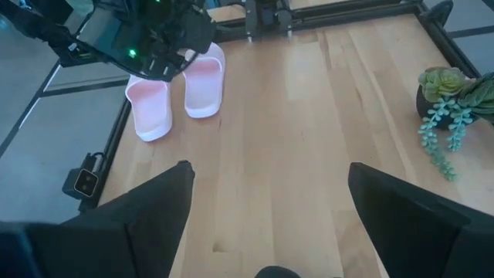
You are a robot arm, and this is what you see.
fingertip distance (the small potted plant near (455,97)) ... 16.7 inches.
